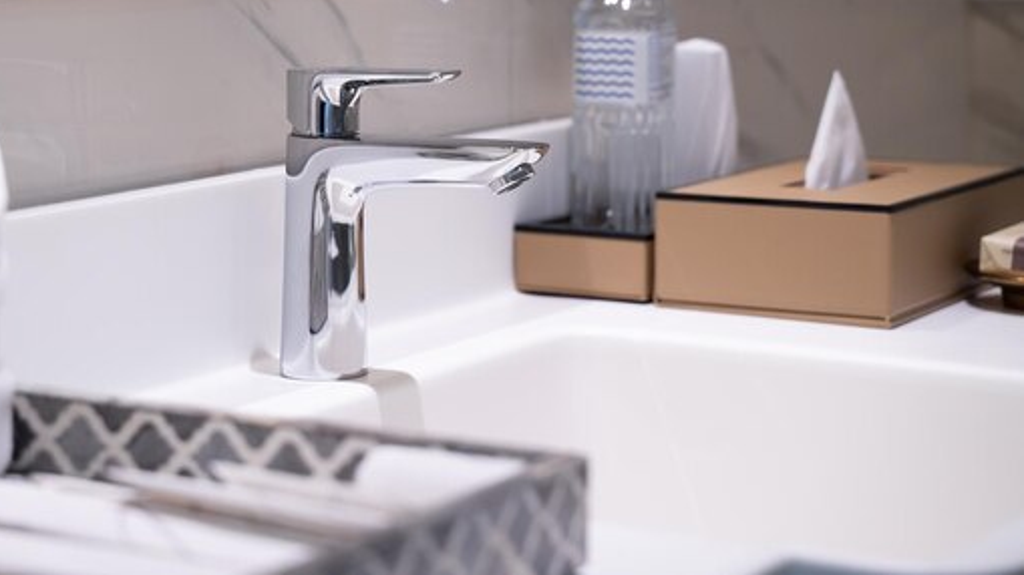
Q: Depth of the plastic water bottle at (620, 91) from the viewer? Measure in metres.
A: 2.19
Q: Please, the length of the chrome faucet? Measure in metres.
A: 0.19
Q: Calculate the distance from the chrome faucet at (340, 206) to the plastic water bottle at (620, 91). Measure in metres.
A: 0.35
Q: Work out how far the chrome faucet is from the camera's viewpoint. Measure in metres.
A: 1.90
